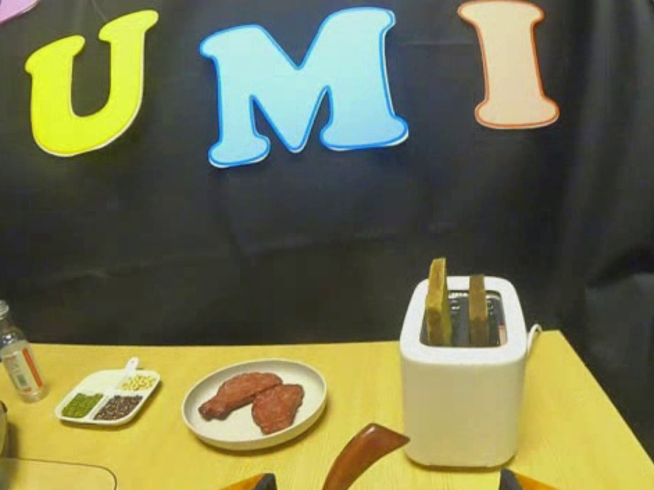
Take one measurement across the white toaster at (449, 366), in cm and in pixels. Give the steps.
Physical size ≈ 11.2 cm
Edge pixels: (401, 359), (524, 378)
Apparent size = √((524 - 401)² + (378 - 359)²) = 124 px
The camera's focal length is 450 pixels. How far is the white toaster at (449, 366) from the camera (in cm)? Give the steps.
Distance from the camera = focal length · physical size / apparent size = 450 · 11.2 / 124 = 40.6 cm
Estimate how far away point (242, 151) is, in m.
0.712
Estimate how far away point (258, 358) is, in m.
0.695
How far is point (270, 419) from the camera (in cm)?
50.6
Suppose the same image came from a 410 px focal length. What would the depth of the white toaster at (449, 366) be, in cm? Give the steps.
Distance from the camera = focal length · physical size / apparent size = 410 · 11.2 / 124 = 37.0 cm
